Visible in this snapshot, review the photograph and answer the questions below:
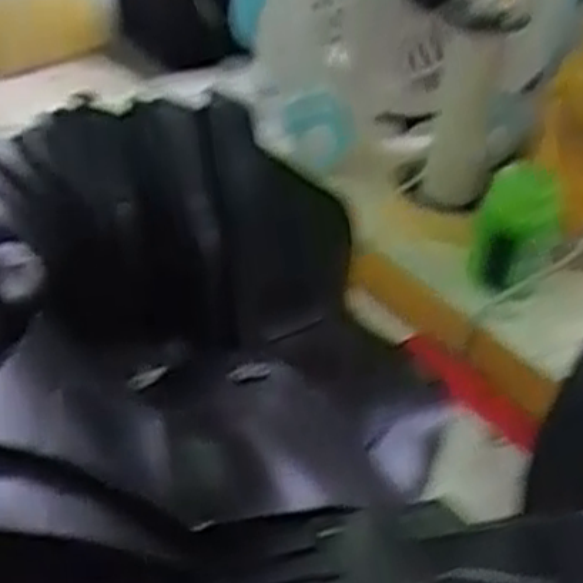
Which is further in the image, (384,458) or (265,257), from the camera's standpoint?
(265,257)

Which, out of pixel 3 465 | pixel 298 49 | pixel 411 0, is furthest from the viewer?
pixel 298 49

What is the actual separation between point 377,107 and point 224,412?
0.338 m

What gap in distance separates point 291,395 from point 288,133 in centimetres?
28.3

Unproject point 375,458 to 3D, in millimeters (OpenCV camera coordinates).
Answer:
(45, 91, 585)

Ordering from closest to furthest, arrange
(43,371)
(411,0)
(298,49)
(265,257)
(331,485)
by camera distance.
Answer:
(43,371)
(331,485)
(265,257)
(411,0)
(298,49)

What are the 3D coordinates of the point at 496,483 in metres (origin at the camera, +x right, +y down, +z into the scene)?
(0.110, 0.104, 0.585)

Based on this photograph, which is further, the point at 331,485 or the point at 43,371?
the point at 331,485

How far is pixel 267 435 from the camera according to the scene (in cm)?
53.8

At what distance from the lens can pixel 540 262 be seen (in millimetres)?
678

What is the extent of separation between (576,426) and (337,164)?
1.078 feet

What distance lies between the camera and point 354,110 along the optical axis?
2.588 feet

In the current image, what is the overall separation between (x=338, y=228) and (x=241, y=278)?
72 millimetres

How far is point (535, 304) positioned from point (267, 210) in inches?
7.04

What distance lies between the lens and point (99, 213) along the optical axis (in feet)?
2.051

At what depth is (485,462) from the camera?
59.9 cm

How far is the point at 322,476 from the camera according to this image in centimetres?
54.1

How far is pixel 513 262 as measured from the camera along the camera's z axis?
26.71 inches

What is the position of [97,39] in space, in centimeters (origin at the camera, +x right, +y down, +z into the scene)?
(-19.0, -24.7, 105.0)

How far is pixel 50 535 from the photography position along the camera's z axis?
0.404 m

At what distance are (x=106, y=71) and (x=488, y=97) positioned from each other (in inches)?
14.41

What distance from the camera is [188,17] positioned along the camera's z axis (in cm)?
101.0

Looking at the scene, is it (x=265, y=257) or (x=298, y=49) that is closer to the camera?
(x=265, y=257)
